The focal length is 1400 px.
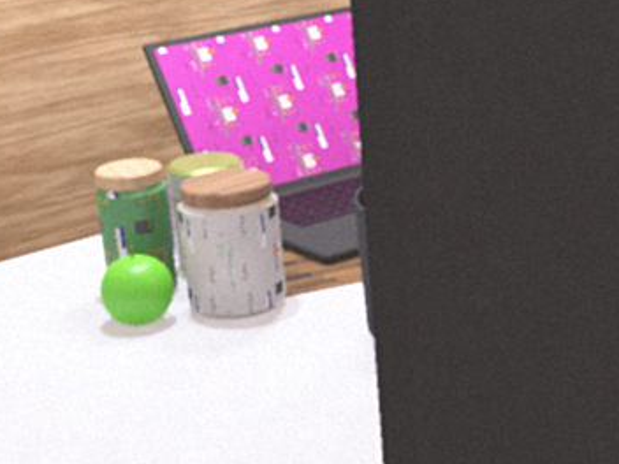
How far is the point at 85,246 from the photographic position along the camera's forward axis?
149.5 centimetres

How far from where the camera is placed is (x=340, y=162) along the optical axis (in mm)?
1636

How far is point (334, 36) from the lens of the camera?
5.566ft

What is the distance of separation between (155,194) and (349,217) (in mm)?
261

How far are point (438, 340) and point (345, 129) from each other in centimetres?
119.3

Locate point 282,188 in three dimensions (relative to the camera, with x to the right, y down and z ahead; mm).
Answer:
(-31, -49, 1590)

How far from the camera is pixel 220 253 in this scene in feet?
4.034

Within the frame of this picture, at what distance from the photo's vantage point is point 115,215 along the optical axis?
128.7cm

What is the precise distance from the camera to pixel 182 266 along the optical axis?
1.368 metres

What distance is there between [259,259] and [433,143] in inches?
31.19

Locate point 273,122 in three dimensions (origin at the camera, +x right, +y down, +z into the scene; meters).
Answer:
(-0.041, -0.126, 1.615)

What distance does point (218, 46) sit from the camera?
1619 millimetres

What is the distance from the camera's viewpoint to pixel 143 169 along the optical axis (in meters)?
1.294

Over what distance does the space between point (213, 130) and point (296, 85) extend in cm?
13.0

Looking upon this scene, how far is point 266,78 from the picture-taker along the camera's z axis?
163.2 cm

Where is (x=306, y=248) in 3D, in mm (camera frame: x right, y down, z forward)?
(-3, 17, 1391)

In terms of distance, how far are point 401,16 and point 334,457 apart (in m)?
0.594
